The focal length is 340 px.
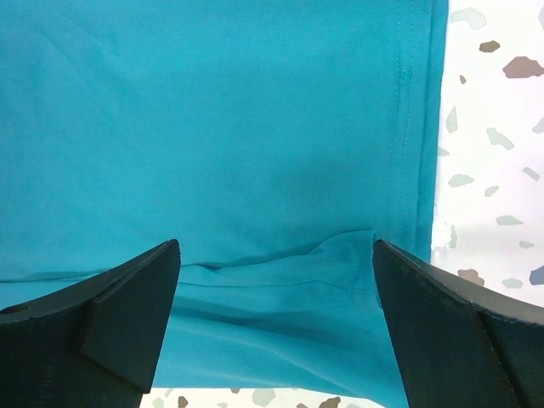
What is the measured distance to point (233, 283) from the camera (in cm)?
23.5

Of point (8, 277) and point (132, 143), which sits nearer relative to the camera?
point (132, 143)

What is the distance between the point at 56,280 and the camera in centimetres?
25.7

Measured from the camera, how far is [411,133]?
200 mm

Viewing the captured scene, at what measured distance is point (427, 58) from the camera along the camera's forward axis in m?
0.19

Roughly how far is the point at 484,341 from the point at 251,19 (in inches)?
8.05

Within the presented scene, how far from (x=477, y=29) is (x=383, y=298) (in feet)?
0.53

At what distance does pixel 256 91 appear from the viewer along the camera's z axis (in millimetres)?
210

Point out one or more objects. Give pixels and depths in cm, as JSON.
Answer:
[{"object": "hem", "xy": [408, 153], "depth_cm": 20.2}]

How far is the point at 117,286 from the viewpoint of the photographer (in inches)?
3.66

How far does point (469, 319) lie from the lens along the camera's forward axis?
7.5 centimetres

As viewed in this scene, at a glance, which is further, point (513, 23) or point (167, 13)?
point (167, 13)

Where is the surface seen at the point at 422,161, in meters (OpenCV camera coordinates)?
(0.087, -0.029, 0.203)

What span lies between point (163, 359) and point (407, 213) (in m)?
0.21

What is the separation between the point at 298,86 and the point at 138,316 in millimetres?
159

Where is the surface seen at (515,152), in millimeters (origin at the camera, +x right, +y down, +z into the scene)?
(139, -33, 194)

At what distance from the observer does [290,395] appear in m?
0.25

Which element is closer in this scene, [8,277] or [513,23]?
[513,23]
